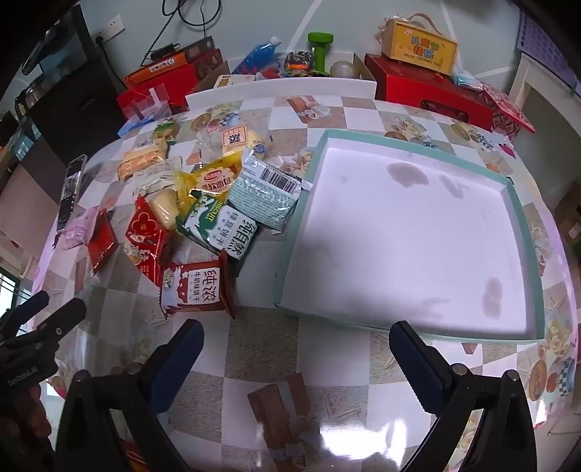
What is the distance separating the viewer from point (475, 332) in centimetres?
15.5

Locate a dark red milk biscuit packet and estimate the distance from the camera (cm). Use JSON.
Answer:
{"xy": [196, 289], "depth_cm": 18.0}

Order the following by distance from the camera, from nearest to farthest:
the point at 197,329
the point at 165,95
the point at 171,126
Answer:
1. the point at 197,329
2. the point at 171,126
3. the point at 165,95

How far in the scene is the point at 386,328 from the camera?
0.562 feet

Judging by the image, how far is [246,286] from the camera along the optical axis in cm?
20.3

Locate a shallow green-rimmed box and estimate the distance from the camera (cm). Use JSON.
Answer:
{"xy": [287, 254], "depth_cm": 18.9}

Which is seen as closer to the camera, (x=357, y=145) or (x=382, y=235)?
(x=382, y=235)

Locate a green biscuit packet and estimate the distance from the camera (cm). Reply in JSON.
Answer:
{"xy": [222, 227], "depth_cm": 19.3}

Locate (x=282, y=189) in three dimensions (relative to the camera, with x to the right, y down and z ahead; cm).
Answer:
(-1.1, -6.0, 19.7)

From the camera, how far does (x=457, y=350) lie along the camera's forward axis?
155 mm

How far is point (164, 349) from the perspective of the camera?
0.238ft

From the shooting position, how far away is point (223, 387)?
0.536ft

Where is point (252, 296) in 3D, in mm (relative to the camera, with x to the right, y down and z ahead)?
(-38, 37, 199)

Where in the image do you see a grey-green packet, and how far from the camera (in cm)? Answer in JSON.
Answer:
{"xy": [269, 192], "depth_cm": 19.8}

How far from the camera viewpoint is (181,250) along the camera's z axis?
0.745ft

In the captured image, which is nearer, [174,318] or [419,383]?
[419,383]

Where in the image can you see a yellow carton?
(419, 47)

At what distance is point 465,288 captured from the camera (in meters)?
0.18

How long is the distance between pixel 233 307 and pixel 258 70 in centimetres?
63.8

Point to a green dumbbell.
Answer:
(321, 47)

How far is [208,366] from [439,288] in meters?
0.23

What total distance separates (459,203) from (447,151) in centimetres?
12.0

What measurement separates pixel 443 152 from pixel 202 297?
330 mm
